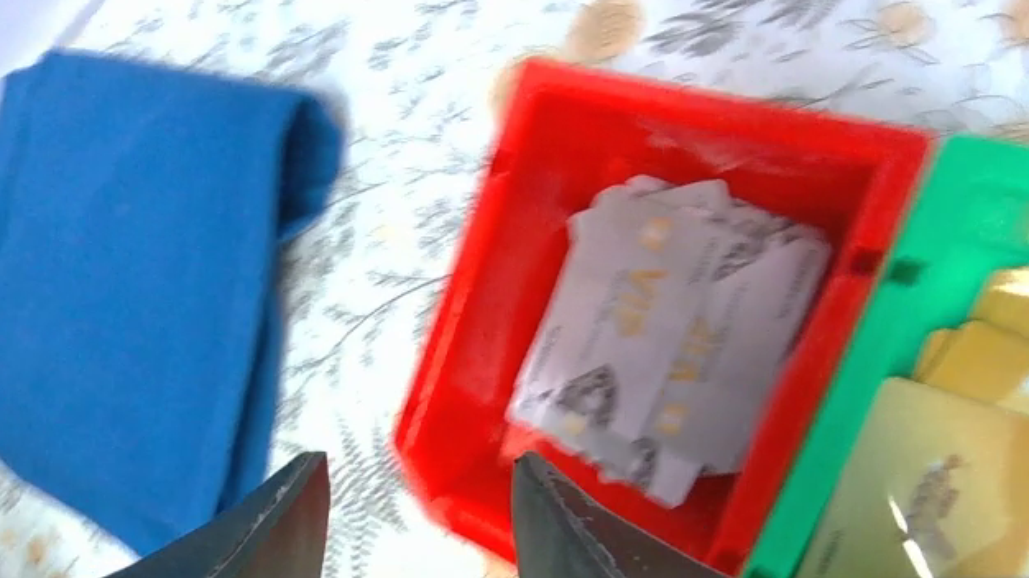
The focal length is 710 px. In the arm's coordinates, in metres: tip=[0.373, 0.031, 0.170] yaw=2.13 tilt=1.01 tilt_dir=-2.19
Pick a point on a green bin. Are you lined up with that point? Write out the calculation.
Green bin: pixel (983, 166)
Going straight down, the gripper lands at: (623, 431)
Error right in the image ≈ 0.106 m
Error up in the image ≈ 0.069 m
Image right, in the arm's axes = (cos(yaw), sin(yaw)) = (cos(2.13), sin(2.13)) = (-0.531, 0.848)
Image up, in the arm's axes = (-sin(yaw), cos(yaw)) = (-0.848, -0.531)
Move = error right × image right + error up × image up = 0.106 × (-0.531, 0.848) + 0.069 × (-0.848, -0.531) = (-0.115, 0.053) m
Target = tip + move = (0.373, 0.031) + (-0.115, 0.053) = (0.258, 0.084) m
Distance to move = √((-0.115)² + 0.053²) = 0.127 m
Lined up (within 0.02 m)? 0.127 ≥ 0.02, so no
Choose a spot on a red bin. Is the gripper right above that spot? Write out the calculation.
Red bin: pixel (704, 100)
Going straight down, the gripper lands at: (623, 431)
Error right in the image ≈ 0.042 m
Error up in the image ≈ 0.100 m
Image right, in the arm's axes = (cos(yaw), sin(yaw)) = (cos(2.13), sin(2.13)) = (-0.531, 0.848)
Image up, in the arm's axes = (-sin(yaw), cos(yaw)) = (-0.848, -0.531)
Move = error right × image right + error up × image up = 0.042 × (-0.531, 0.848) + 0.100 × (-0.848, -0.531) = (-0.107, -0.017) m
Target = tip + move = (0.373, 0.031) + (-0.107, -0.017) = (0.266, 0.014) m
Distance to move = √((-0.107)² + (-0.017)²) = 0.108 m
Lined up (within 0.02 m)? 0.108 ≥ 0.02, so no
